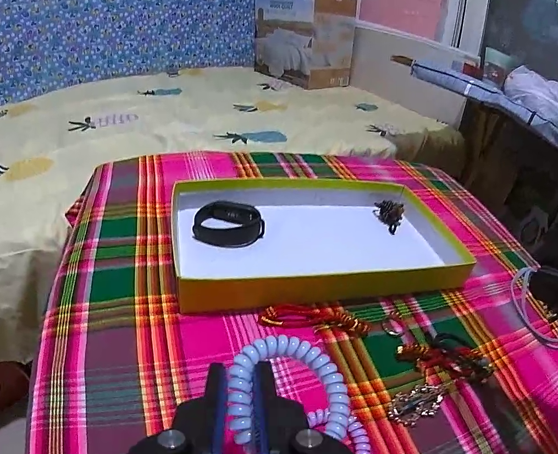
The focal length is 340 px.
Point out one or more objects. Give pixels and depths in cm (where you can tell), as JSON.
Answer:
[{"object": "pale blue coil bracelet", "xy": [298, 369]}, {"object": "plaid cloth", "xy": [111, 347], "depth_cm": 19.5}]

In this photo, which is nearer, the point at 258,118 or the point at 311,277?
the point at 311,277

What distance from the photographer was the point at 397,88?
1.43 meters

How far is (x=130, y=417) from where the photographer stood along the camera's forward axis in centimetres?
15.8

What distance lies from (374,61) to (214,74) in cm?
74.9

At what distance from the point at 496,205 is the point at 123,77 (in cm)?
163.9

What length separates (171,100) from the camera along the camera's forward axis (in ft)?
3.39

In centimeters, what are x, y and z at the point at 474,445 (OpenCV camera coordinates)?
(14.4, 14.1, 17.1)

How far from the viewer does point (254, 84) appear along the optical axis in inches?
54.25

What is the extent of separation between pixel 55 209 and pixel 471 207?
65.6cm

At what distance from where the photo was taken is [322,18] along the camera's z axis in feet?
4.18

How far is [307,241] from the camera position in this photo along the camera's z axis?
329 millimetres

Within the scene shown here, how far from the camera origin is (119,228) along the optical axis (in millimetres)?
305

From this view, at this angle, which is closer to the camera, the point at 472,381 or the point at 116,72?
the point at 472,381

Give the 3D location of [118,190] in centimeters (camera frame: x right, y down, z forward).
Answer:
(-18.6, -4.9, 36.5)

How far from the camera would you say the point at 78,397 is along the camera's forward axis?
0.524 feet

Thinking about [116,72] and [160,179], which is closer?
[160,179]

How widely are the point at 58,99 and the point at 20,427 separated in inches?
42.03
